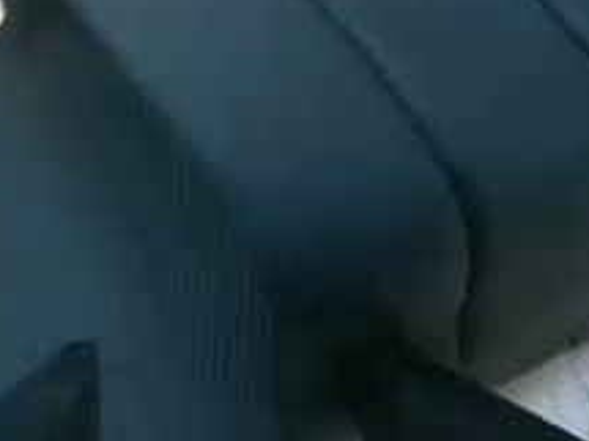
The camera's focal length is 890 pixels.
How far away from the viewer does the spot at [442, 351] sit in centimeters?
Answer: 11.2 cm
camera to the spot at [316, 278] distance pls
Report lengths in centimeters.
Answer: 9.6 cm
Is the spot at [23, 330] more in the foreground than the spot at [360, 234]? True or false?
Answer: False
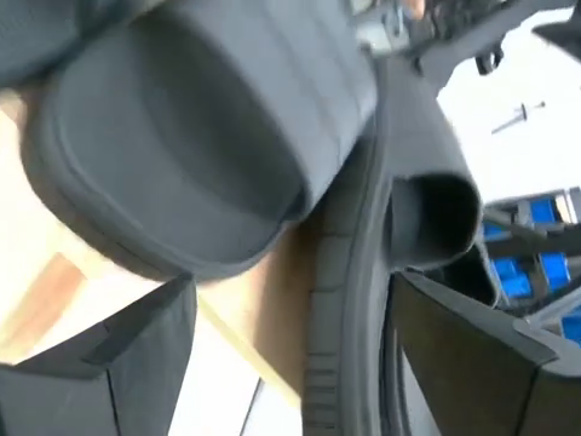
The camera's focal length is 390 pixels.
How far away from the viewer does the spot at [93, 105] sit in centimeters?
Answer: 9.8 cm
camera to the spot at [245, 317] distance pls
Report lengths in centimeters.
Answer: 16.7 cm
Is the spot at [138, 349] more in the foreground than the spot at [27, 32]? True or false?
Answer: True
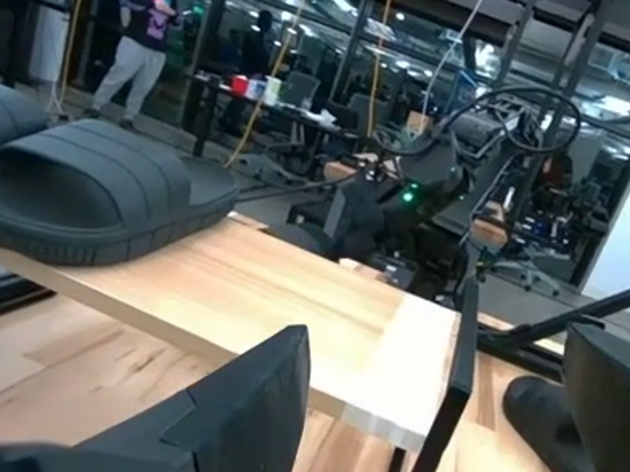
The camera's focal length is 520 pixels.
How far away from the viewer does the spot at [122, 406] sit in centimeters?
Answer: 43.1 cm
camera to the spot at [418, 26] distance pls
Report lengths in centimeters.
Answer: 472.0 cm
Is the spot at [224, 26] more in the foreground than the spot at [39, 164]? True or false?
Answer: False
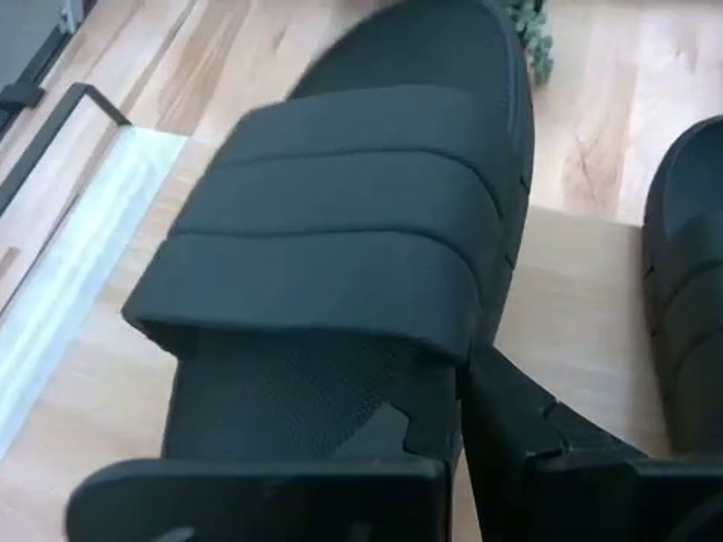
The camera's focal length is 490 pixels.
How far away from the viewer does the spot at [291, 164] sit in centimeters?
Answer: 13.8 cm
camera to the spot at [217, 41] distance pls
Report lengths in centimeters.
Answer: 55.1 cm
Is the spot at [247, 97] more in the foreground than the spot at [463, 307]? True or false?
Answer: False
